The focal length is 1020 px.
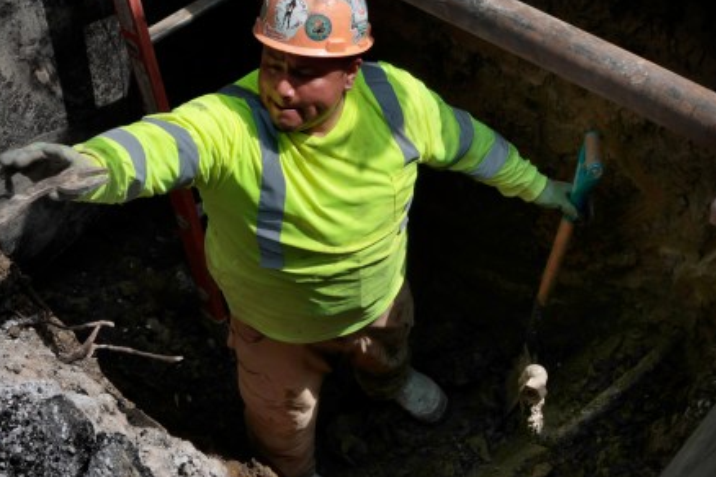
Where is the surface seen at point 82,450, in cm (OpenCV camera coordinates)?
(-75, 57, 278)

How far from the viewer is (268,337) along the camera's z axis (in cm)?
347

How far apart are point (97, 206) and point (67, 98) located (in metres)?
0.57

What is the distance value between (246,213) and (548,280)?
4.17ft

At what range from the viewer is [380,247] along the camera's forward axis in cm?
327

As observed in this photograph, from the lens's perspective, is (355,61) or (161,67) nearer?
(355,61)

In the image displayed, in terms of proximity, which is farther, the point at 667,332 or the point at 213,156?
the point at 667,332

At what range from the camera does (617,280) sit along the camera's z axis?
3996 millimetres

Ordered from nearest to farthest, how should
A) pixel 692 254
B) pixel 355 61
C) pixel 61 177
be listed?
pixel 61 177, pixel 355 61, pixel 692 254

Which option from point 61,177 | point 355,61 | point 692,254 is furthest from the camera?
point 692,254

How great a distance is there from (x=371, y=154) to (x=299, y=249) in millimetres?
361

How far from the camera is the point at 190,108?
114 inches

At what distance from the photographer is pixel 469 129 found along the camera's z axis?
3325 mm

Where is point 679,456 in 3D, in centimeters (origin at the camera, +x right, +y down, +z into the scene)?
(101, 68, 316)

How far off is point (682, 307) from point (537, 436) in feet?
2.41

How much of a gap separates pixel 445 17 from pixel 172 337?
2.08 m

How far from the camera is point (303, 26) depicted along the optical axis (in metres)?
2.84

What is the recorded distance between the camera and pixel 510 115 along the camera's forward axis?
404 cm

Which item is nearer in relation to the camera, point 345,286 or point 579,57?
point 579,57

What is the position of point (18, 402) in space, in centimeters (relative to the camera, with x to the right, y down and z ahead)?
(-93, 45, 281)

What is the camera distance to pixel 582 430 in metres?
3.83

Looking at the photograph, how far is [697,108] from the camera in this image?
248cm

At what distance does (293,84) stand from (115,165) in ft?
1.92
